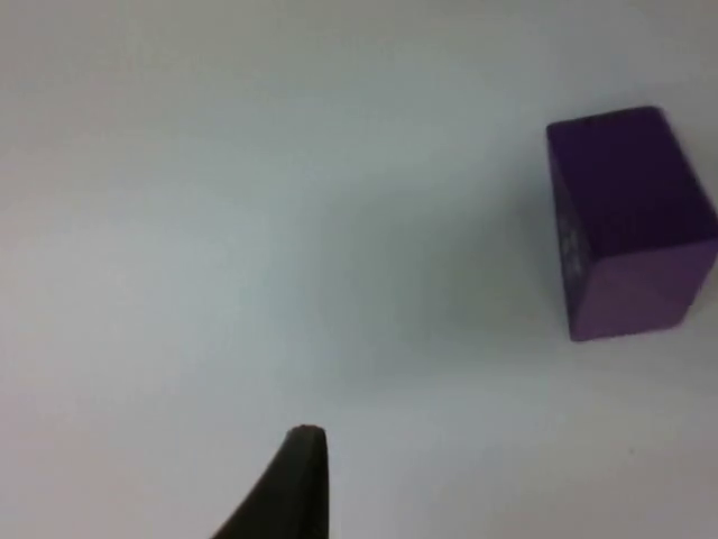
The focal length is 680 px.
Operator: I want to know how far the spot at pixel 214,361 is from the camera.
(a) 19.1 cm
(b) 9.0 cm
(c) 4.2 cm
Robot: (a)
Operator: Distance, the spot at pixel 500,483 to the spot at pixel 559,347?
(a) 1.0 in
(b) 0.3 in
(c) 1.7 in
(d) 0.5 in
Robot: (c)
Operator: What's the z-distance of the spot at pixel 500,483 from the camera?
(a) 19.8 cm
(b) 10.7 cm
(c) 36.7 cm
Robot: (a)
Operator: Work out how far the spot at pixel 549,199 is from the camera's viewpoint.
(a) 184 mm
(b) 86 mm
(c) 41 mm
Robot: (a)
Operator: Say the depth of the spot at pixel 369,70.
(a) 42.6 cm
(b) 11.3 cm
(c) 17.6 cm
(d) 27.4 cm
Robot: (c)
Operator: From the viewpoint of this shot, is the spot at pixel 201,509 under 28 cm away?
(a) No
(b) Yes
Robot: (b)
